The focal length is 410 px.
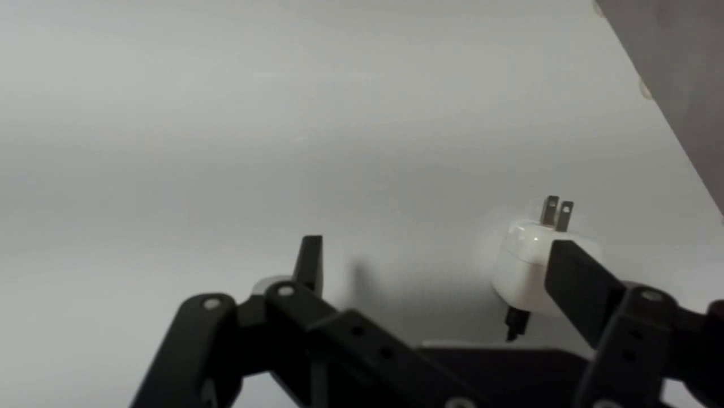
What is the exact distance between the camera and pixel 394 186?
0.234 metres

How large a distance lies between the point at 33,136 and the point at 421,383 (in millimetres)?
218

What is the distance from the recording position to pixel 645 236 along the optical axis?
27.1 cm

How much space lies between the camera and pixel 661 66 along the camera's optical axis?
249 mm

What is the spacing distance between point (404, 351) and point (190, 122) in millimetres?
171

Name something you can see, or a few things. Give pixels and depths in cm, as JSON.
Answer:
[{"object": "adapter", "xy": [518, 271], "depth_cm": 24.9}]

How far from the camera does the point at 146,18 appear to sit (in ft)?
0.638

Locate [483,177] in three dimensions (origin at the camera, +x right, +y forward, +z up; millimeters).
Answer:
(71, 242, 17)

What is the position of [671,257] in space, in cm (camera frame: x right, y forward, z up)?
(20.7, 27.9, -3.4)

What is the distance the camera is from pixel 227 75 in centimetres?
20.6

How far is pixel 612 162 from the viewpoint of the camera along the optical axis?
0.836 ft

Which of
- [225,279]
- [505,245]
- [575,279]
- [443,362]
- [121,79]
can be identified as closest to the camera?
[443,362]

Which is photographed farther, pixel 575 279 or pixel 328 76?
pixel 328 76

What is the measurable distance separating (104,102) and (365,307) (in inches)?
6.84

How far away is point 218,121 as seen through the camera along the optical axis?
0.210 metres

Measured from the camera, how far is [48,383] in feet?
0.744

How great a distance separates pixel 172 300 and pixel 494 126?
0.203 m

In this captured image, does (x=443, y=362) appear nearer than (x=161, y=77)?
Yes
